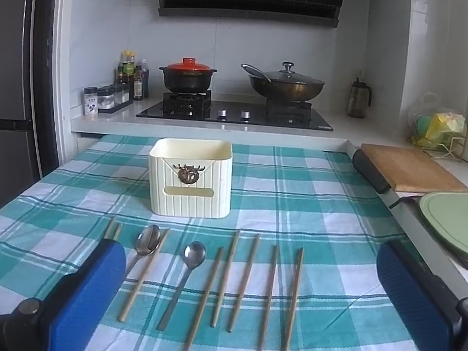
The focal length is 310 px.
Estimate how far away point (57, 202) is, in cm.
58.1
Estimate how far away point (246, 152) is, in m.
0.991
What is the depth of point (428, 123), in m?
0.935
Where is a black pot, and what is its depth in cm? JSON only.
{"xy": [189, 76], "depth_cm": 123.0}
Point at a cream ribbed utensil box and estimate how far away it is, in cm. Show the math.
Position in the image: (189, 173)
Endpoints: (149, 176), (231, 179)
Apparent size = √((231 - 149)² + (179 - 176)²) = 82 px
Actual size ≈ 15.9 cm
Depth = focal length · actual size / apparent size = 310 · 15.9 / 82 = 60.1 cm
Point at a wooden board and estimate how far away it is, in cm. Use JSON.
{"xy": [408, 168], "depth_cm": 72.3}
